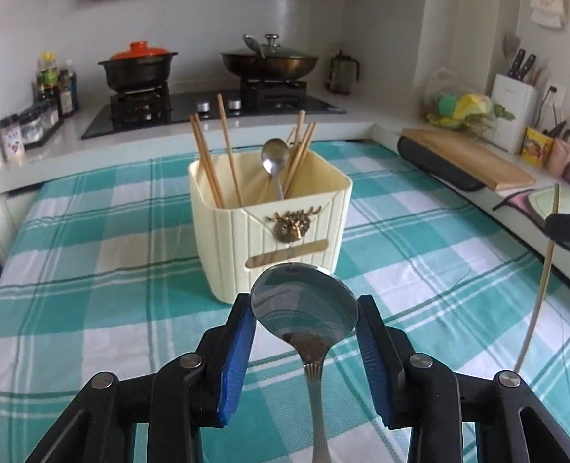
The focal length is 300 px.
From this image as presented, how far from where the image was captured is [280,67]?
79.8 cm

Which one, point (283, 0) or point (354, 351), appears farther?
point (283, 0)

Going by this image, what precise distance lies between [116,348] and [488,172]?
69.6 centimetres

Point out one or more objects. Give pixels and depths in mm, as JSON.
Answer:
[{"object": "metal spoon", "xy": [307, 308], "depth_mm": 114}, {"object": "cream utensil holder", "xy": [269, 222], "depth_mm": 285}]

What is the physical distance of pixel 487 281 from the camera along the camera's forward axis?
375mm

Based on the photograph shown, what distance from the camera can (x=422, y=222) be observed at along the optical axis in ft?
1.627

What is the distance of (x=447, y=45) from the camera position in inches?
32.73

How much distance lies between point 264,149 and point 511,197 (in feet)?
1.558

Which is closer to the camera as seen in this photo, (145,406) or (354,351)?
(145,406)

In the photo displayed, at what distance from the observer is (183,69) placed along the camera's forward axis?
1027mm

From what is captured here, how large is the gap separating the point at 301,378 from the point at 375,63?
1144 mm

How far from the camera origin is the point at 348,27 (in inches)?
43.23

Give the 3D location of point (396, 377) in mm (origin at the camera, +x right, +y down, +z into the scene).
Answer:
(29, 40, 72)

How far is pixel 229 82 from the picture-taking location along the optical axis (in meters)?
1.128

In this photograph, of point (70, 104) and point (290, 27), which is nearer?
point (70, 104)

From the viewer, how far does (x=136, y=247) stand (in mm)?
399

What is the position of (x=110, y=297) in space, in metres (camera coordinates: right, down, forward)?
(-0.212, 0.080, 0.320)

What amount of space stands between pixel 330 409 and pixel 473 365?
0.170 m
